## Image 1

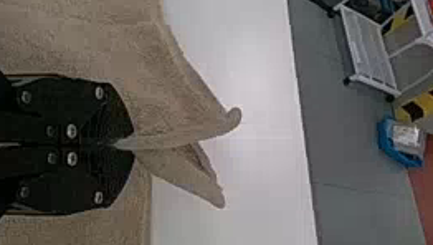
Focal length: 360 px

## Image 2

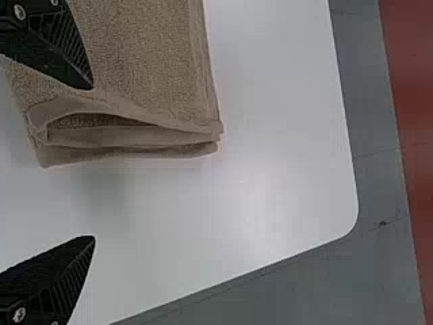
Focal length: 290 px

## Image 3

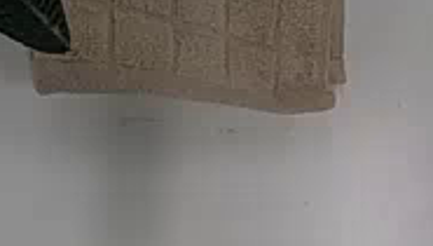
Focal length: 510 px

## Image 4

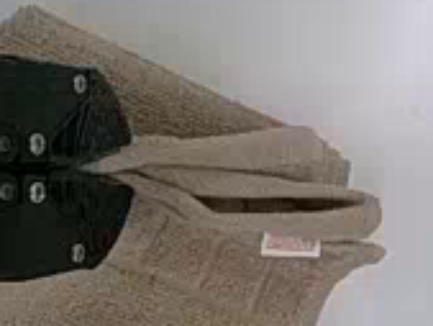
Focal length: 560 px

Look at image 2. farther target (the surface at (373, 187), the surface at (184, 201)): The surface at (373, 187).
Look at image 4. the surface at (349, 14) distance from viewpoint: 0.3 m.
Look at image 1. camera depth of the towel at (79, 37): 0.3 m.
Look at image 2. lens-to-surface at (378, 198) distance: 1.7 m.
